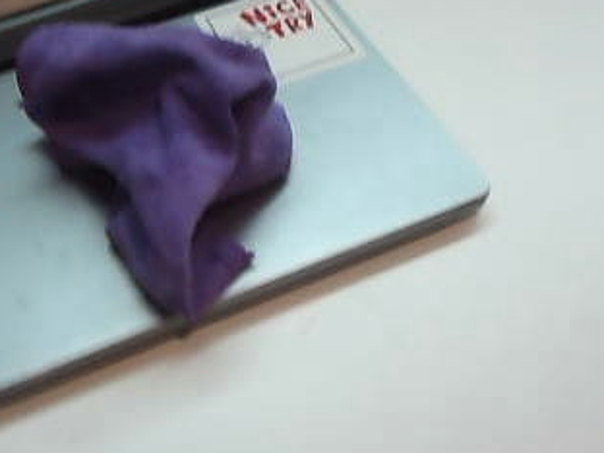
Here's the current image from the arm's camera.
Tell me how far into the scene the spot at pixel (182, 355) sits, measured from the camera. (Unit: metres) 0.470 metres from the camera.
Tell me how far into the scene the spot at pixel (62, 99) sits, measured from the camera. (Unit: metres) 0.476 metres from the camera.
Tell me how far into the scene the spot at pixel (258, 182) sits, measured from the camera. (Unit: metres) 0.498 metres from the camera.
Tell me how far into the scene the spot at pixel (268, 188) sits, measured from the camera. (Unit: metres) 0.514 metres from the camera.
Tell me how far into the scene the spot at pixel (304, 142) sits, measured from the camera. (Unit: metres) 0.535 metres from the camera.
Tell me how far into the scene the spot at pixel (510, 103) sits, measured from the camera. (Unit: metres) 0.587 metres from the camera.
